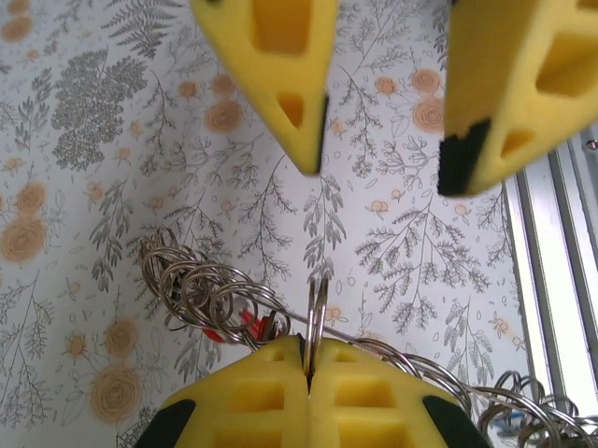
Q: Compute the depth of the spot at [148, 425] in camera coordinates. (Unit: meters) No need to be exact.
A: 0.06 m
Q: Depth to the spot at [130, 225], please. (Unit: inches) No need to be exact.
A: 13 in
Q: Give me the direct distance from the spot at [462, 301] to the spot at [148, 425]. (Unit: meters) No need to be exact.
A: 0.27 m
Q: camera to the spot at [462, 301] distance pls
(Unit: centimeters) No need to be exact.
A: 28 cm
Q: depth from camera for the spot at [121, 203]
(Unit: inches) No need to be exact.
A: 13 in
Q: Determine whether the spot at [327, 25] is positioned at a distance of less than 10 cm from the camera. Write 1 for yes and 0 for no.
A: 1
